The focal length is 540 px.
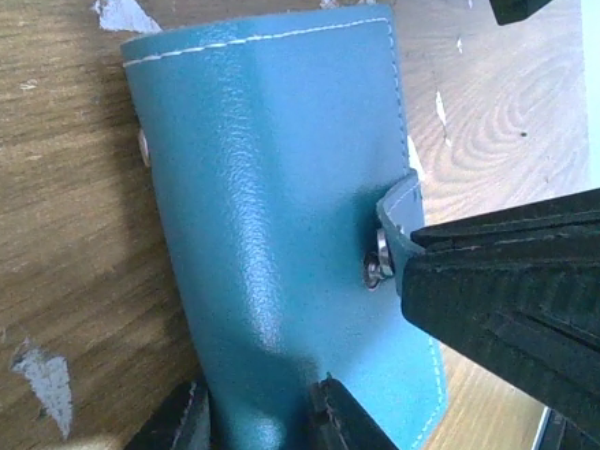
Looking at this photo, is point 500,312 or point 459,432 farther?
point 459,432

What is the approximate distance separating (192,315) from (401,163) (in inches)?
2.53

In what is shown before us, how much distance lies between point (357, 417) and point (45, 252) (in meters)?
0.050

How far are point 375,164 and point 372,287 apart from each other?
25mm

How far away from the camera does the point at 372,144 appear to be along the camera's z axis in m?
0.112

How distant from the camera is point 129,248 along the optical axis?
8.6 centimetres

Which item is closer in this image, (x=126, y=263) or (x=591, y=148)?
(x=126, y=263)

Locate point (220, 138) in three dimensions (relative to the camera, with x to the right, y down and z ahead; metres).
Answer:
(-0.011, -0.012, 0.076)

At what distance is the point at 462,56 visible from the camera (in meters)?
0.224

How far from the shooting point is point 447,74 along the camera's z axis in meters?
0.209

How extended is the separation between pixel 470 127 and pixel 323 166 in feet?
0.514

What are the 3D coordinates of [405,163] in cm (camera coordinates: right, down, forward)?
(2.4, -1.4, 12.8)

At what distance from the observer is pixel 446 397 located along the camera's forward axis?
0.154 metres

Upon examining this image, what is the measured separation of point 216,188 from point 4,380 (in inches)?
1.53

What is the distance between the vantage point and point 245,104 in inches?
3.02

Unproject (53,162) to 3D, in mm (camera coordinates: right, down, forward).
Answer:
(-35, -9, 74)

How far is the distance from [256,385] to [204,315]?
1.4 cm

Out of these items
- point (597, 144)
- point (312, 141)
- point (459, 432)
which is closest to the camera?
point (312, 141)

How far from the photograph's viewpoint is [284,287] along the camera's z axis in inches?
3.37

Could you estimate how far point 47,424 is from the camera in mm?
74

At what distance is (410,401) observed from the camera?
132mm

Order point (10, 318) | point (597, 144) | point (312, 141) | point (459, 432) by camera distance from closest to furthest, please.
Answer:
1. point (10, 318)
2. point (312, 141)
3. point (459, 432)
4. point (597, 144)
